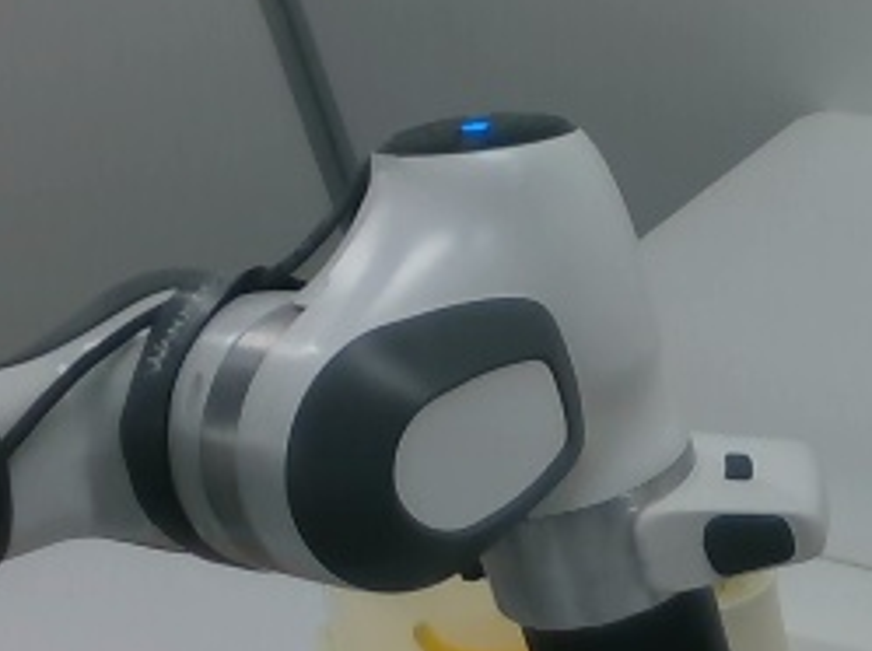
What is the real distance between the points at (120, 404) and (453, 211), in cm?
13.0
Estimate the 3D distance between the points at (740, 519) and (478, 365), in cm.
12.9
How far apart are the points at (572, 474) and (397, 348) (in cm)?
9.6
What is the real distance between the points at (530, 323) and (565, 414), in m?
0.032
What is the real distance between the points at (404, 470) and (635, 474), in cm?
11.2
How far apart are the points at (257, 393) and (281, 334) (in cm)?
2.3
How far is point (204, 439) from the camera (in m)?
0.675
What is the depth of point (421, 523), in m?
0.664
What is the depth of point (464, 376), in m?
0.664
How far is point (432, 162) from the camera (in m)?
0.692
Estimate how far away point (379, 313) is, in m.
0.668
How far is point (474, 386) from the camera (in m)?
0.667
